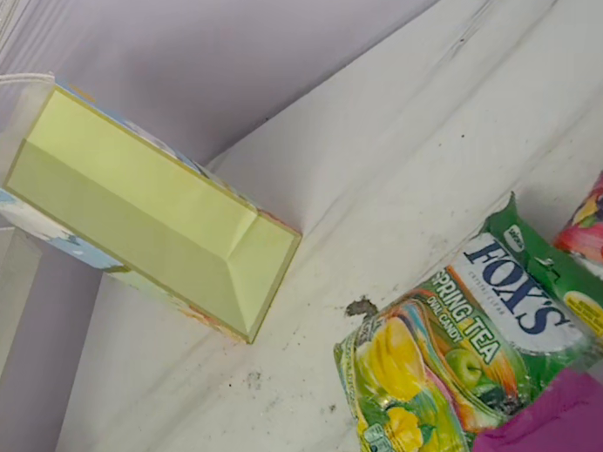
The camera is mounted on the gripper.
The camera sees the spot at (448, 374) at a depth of 14.5 inches.
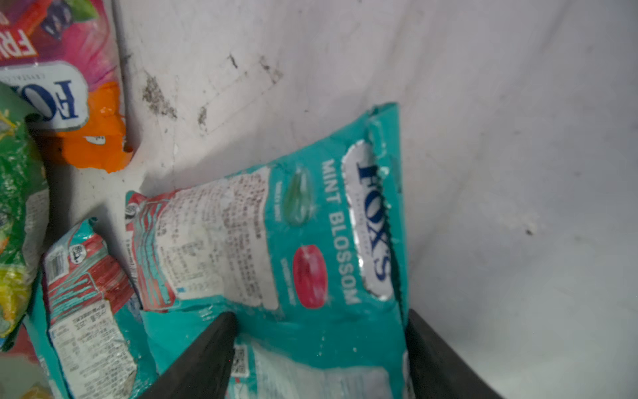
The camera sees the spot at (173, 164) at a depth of 5.0 inches.
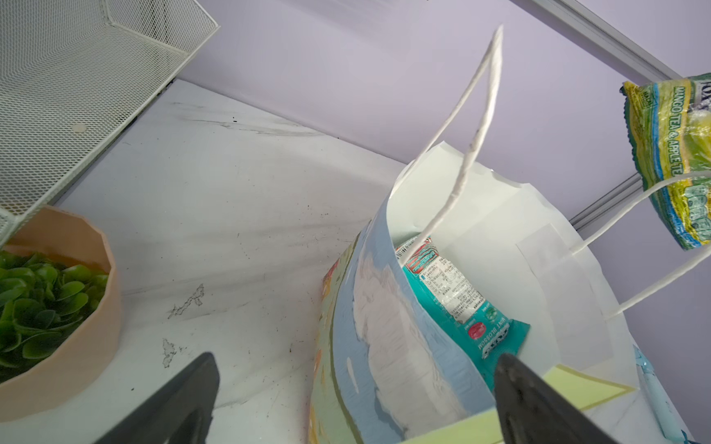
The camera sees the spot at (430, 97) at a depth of 23.7 inches.
